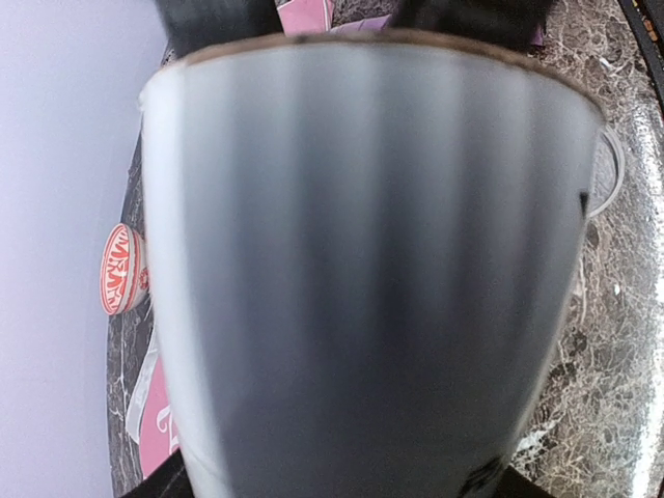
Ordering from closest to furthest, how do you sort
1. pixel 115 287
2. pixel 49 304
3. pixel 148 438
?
pixel 148 438, pixel 115 287, pixel 49 304

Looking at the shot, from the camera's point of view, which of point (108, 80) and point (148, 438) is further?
point (108, 80)

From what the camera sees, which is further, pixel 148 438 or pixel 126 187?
pixel 126 187

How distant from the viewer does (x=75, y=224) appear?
52.1 cm

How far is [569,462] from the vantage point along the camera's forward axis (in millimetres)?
130

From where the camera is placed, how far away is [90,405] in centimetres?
51.2

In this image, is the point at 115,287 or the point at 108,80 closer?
the point at 115,287

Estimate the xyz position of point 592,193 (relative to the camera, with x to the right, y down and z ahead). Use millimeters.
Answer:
(141, -30, 147)

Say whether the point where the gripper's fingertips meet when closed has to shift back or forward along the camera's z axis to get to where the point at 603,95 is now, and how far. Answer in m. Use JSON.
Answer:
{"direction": "forward", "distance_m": 0.052}

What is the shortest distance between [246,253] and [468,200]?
0.030 meters

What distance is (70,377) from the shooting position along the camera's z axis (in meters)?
0.490

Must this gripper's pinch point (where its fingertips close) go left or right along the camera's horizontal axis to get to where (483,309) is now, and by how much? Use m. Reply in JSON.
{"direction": "right", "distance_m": 0.021}

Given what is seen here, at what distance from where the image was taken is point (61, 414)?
466 millimetres

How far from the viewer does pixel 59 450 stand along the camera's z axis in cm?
44.8

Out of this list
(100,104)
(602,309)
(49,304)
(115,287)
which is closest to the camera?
(602,309)

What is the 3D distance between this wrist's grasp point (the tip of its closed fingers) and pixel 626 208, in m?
0.175

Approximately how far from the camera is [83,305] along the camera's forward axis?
0.526m

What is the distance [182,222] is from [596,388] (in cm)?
19.1

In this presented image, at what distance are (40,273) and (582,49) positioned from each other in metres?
0.726

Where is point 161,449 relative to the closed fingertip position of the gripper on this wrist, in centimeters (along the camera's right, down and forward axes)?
(-18.9, 17.6, 24.5)

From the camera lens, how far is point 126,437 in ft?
1.463

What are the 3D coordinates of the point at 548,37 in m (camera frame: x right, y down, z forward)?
(0.144, -0.136, 0.167)

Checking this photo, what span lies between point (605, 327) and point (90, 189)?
2.327ft

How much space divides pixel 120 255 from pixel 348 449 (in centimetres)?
47.2

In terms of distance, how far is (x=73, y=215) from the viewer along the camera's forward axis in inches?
20.38

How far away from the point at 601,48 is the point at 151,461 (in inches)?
22.36

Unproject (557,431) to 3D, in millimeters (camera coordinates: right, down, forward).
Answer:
(120, 93, 139)
